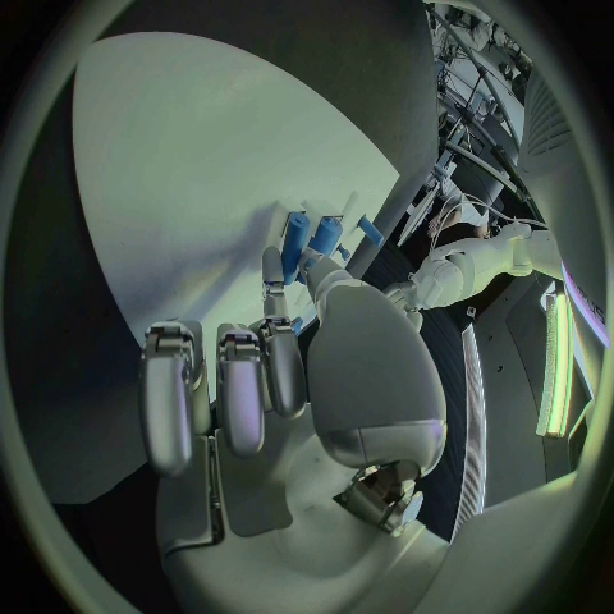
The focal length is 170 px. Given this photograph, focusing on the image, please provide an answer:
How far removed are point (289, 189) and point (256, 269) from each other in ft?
0.207

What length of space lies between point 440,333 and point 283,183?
8.147 ft

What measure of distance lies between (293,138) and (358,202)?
0.147m

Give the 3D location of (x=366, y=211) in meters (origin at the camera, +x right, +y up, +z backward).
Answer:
(0.102, 0.121, -0.247)

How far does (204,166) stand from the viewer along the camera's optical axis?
0.065 meters

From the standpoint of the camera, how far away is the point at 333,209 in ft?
0.495

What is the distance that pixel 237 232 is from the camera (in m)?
0.108

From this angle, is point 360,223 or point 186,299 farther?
point 360,223

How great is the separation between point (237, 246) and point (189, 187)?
0.171ft

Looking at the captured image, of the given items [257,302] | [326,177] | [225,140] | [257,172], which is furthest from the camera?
[257,302]

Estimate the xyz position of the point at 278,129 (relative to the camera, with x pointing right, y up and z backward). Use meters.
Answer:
(-0.014, 0.081, -0.078)

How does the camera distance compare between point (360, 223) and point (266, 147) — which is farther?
point (360, 223)

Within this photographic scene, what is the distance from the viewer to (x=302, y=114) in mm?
79

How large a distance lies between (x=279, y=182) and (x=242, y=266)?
61 millimetres

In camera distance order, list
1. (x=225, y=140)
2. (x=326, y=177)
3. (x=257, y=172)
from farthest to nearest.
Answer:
(x=326, y=177) → (x=257, y=172) → (x=225, y=140)

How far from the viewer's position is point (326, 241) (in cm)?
14.7

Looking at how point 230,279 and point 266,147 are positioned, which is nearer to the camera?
point 266,147

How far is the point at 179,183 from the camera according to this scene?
6.1 centimetres

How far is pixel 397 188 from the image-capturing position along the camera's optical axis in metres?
0.301

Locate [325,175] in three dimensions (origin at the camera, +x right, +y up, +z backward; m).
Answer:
(0.020, 0.090, -0.131)

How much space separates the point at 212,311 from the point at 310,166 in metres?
0.126

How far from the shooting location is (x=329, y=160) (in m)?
0.122

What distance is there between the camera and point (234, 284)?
0.141 m
